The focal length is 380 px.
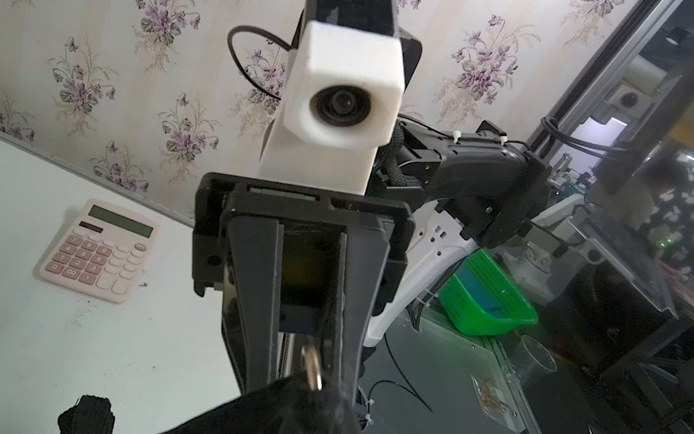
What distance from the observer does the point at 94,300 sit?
0.518m

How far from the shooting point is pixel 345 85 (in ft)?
0.365

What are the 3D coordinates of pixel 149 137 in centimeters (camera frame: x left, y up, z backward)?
(39.8, 15.1, -74.2)

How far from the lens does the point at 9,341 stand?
42.6 centimetres

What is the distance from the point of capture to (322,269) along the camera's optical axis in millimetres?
172

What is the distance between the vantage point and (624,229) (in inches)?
26.71

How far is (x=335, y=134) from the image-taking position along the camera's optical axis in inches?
5.08

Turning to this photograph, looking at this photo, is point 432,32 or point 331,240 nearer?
point 331,240

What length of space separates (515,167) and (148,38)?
642 millimetres

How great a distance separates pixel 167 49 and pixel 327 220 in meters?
0.667

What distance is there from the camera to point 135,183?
783 mm

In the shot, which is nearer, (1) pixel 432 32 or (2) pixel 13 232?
(2) pixel 13 232

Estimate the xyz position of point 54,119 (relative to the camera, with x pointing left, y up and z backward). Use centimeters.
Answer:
(57.8, 18.0, -71.3)

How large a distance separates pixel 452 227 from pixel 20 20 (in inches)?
31.43

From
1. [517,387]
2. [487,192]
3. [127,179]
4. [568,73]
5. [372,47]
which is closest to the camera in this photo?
[372,47]

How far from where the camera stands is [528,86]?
0.719 metres

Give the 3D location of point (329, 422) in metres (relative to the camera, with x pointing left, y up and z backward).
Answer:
(0.004, -0.041, -0.084)

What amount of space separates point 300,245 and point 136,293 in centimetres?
50.5

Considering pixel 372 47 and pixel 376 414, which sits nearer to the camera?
pixel 372 47

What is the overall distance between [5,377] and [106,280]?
15.7 cm

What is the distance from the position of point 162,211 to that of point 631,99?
0.910 metres

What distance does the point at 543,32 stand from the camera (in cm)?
67.7

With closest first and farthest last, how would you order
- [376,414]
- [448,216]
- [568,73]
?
1. [448,216]
2. [376,414]
3. [568,73]
